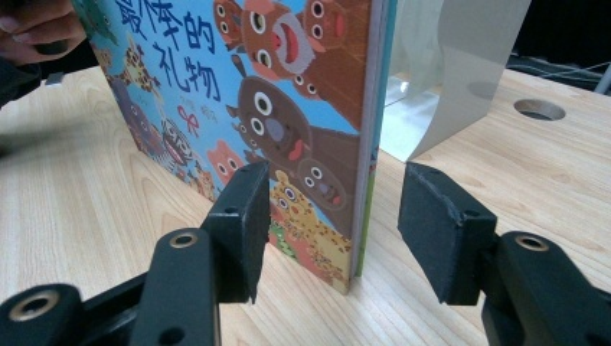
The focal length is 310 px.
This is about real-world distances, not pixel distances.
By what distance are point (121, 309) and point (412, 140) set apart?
0.30m

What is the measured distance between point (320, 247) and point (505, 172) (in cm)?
19.3

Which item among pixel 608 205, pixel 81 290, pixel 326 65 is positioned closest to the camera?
pixel 326 65

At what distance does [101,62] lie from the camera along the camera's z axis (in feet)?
0.90

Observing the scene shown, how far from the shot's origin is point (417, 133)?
0.33 metres

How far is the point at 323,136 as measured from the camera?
12.7 cm

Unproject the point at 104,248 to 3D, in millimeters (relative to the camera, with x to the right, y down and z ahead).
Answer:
(-153, 58, 237)

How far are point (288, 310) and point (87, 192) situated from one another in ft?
0.73

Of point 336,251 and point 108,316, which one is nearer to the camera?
point 108,316

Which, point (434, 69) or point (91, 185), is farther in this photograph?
point (434, 69)

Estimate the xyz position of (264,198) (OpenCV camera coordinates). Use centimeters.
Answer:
(-1.2, 0.8, 9.5)

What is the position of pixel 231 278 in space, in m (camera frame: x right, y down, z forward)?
(-0.018, 0.026, 0.076)

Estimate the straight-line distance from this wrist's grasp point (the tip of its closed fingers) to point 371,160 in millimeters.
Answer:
30

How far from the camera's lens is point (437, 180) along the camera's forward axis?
3.58 inches

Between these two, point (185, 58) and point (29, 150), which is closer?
point (185, 58)

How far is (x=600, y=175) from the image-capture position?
0.868ft

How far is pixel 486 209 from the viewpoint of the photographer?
76mm

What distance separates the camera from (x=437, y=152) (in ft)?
0.99

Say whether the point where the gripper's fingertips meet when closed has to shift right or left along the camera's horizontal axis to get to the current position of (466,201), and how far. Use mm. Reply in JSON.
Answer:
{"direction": "right", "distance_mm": 32}

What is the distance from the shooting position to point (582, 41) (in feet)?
5.33

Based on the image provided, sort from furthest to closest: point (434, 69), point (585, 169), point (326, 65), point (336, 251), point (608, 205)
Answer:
point (434, 69) > point (585, 169) > point (608, 205) > point (336, 251) > point (326, 65)

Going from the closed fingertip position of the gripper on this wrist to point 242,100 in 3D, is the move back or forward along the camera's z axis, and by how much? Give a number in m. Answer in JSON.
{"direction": "forward", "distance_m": 0.054}

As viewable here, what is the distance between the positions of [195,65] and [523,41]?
2.24 metres

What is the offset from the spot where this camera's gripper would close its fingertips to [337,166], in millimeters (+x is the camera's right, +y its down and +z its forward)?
(5, -9, 22)

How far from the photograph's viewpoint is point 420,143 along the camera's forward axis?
0.943 ft

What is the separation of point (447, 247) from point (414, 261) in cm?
14.7

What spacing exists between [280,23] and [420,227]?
92 millimetres
